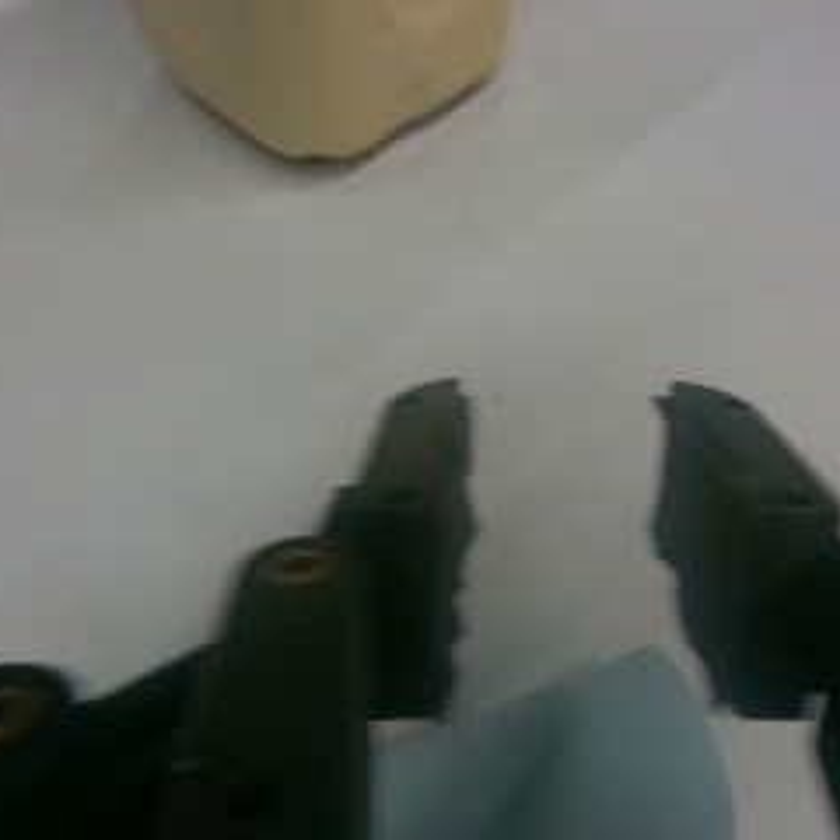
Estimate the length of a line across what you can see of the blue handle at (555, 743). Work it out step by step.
Physical size ≈ 5.3 cm
Edges: (411, 743), (715, 743)
Size in the image = 715 - 411 = 304 px
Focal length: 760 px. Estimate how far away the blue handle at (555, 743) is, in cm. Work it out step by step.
Distance = focal length × physical size / size in the image = 760 × 5.3 / 304 = 13.2 cm
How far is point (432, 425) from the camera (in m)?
0.10
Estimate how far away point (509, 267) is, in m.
0.19
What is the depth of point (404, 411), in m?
0.10
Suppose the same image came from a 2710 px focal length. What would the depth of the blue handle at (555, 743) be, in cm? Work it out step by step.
Distance = focal length × physical size / size in the image = 2710 × 5.3 / 304 = 47.2 cm
